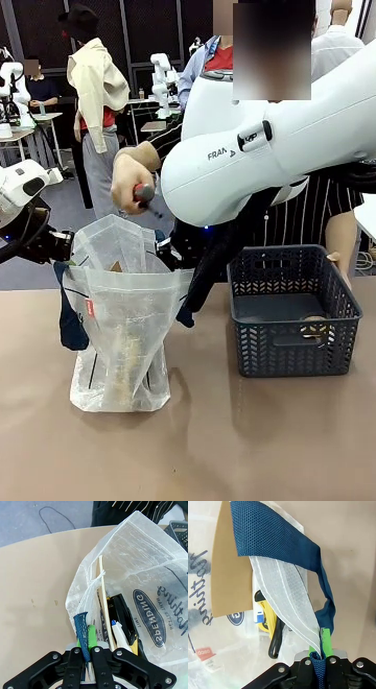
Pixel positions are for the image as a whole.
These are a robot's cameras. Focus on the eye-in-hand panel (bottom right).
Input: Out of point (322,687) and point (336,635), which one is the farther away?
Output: Point (336,635) sits farther back.
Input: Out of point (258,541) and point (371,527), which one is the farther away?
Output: Point (371,527) sits farther back.
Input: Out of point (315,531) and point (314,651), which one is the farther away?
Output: Point (315,531) sits farther back.
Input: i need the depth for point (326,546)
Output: 311 mm.
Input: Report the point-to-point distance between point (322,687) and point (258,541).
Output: Best guess: 98 mm.
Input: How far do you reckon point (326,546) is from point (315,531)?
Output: Just about 40 mm.
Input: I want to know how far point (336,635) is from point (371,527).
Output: The distance is about 228 mm.
